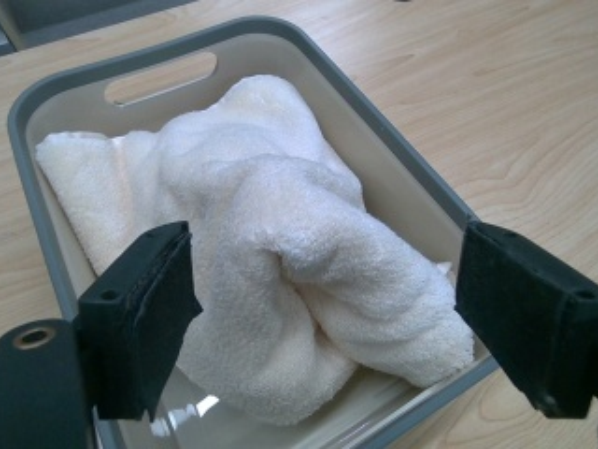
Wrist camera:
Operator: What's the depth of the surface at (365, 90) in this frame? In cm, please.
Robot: Approximately 38.1 centimetres.
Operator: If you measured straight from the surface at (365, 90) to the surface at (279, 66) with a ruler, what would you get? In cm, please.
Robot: About 11.4 centimetres, straight-line.
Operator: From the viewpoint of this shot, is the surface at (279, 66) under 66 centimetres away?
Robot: yes
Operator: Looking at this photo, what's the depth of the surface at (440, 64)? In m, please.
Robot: Maybe 0.407 metres.
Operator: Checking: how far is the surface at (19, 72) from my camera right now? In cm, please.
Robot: Depth: 36.5 centimetres.
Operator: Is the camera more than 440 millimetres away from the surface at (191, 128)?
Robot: no
